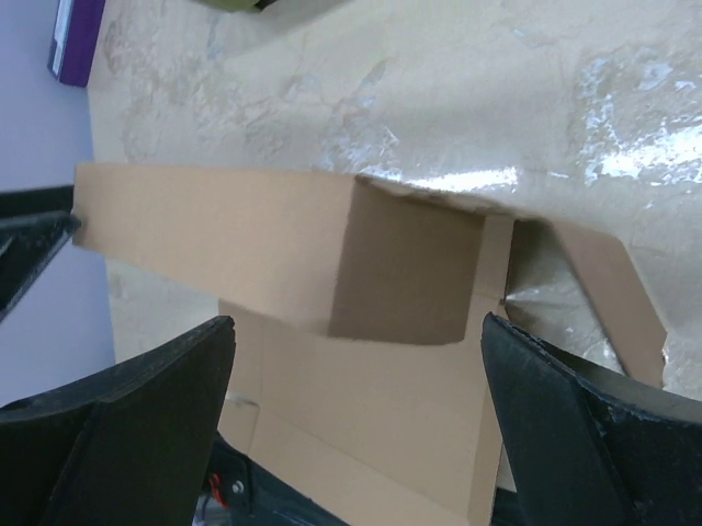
What left-right shift would put the TCP in line with the box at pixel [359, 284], in millimetres?
Answer: 1 mm right
How far forward along the tool axis does the box sit relative to the gripper's fingertips, in millimetres?
Answer: roughly 14 mm
